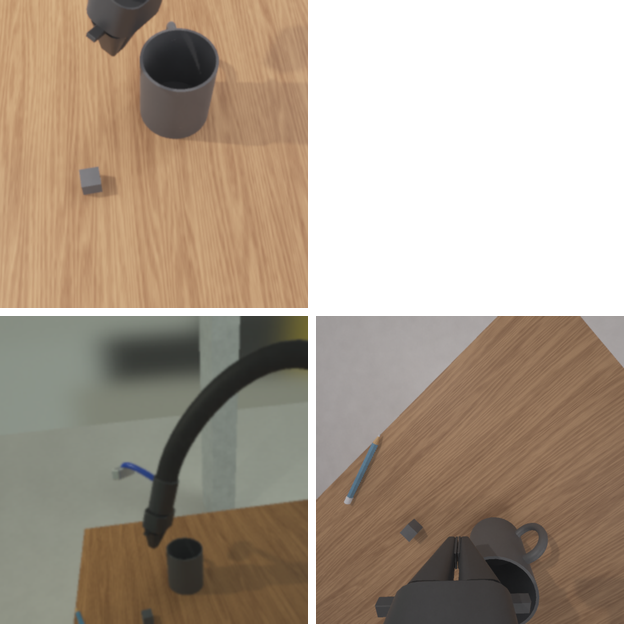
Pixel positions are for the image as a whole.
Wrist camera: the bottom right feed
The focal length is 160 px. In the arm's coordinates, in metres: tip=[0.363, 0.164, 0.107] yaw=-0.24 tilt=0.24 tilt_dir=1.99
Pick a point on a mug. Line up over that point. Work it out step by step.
Mug: pixel (510, 548)
Spot straight below the gripper: (472, 505)
Gap right in the picture ≈ 0.052 m
Gap up in the picture ≈ -0.021 m
Picture right, in the arm's axes = (cos(yaw), sin(yaw)) = (cos(-0.24), sin(-0.24)) = (0.971, -0.238)
Picture up, in the arm's axes = (-sin(yaw), cos(yaw)) = (0.238, 0.971)
Move = gap right × picture right + gap up × picture up = 0.052 × (0.971, -0.238) + (-0.021) × (0.238, 0.971) = (0.045, -0.033) m
Target = tip + move = (0.363, 0.164) + (0.045, -0.033) = (0.408, 0.131) m
Length of the move = √(0.045² + (-0.033)²) = 0.056 m
Lined up before the move (within 0.02 m)? 0.056 ≥ 0.02, so no
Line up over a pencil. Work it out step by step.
Pencil: pixel (362, 471)
Spot straight below the gripper: (472, 505)
Gap right in the picture ≈ -0.187 m
Gap up in the picture ≈ 0.058 m
Picture right, in the arm's axes = (cos(yaw), sin(yaw)) = (cos(-0.24), sin(-0.24)) = (0.971, -0.238)
Picture up, in the arm's axes = (-sin(yaw), cos(yaw)) = (0.238, 0.971)
Move = gap right × picture right + gap up × picture up = -0.187 × (0.971, -0.238) + 0.058 × (0.238, 0.971) = (-0.168, 0.101) m
Target = tip + move = (0.363, 0.164) + (-0.168, 0.101) = (0.195, 0.265) m
Length of the move = √((-0.168)² + 0.101²) = 0.196 m
Lined up before the move (within 0.02 m)? 0.196 ≥ 0.02, so no
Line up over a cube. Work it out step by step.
Cube: pixel (411, 530)
Spot straight below the gripper: (472, 505)
Gap right in the picture ≈ -0.097 m
Gap up in the picture ≈ -0.036 m
Picture right, in the arm's axes = (cos(yaw), sin(yaw)) = (cos(-0.24), sin(-0.24)) = (0.971, -0.238)
Picture up, in the arm's axes = (-sin(yaw), cos(yaw)) = (0.238, 0.971)
Move = gap right × picture right + gap up × picture up = -0.097 × (0.971, -0.238) + (-0.036) × (0.238, 0.971) = (-0.103, -0.012) m
Target = tip + move = (0.363, 0.164) + (-0.103, -0.012) = (0.260, 0.152) m
Length of the move = √((-0.103)² + (-0.012)²) = 0.104 m
Lined up before the move (within 0.02 m)? 0.104 ≥ 0.02, so no
